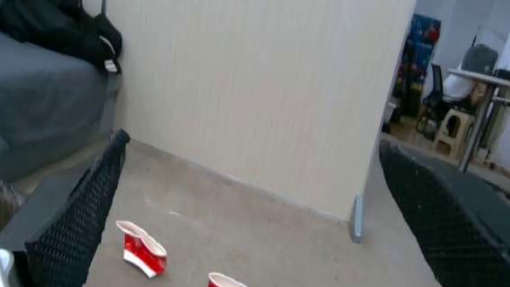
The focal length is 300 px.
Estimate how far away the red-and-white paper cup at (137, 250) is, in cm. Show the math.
Real size ≈ 8.9 cm
Edges: (129, 262), (148, 234)
Size in the image = √((148 - 129)² + (262 - 234)²) = 34 px
Depth = focal length · real size / size in the image = 300 · 8.9 / 34 = 78.5 cm
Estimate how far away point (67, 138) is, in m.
1.102
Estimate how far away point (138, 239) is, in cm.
74.7
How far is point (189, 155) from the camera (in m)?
1.416
